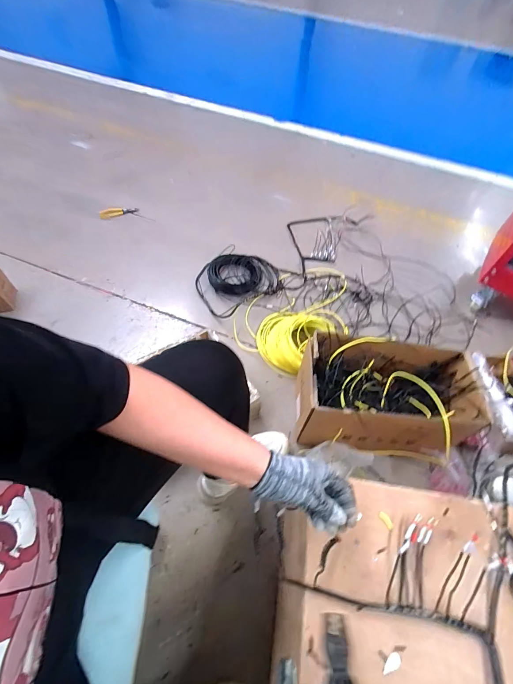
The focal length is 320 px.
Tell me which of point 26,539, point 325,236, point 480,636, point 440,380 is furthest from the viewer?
point 325,236

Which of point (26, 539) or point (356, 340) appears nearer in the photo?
point (26, 539)

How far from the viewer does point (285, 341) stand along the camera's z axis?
969 millimetres

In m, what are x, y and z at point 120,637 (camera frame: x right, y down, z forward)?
(-0.192, 0.419, 0.446)

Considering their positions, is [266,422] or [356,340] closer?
[356,340]

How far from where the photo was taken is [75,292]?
113.1 centimetres

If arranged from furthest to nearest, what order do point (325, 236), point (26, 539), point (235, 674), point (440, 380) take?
point (325, 236)
point (440, 380)
point (235, 674)
point (26, 539)

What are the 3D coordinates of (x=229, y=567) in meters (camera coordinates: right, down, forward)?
(-0.059, 0.498, 0.693)

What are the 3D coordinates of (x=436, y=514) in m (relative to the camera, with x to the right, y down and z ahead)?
(0.296, 0.283, 0.515)

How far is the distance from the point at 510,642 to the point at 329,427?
415mm

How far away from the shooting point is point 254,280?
1136 mm

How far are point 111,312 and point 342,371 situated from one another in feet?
2.596

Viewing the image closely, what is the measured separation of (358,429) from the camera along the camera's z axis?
748mm

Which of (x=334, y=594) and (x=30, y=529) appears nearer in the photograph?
(x=30, y=529)

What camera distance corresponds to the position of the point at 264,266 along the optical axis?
1.187 m

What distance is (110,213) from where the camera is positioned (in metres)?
1.344

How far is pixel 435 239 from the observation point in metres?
1.526

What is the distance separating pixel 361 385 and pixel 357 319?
0.383 meters

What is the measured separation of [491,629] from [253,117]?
229.9 centimetres

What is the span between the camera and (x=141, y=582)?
1.628 feet

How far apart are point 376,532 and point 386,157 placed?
7.225 ft

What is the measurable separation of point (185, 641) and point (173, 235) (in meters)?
1.740

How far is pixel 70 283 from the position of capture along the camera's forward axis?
1137 mm
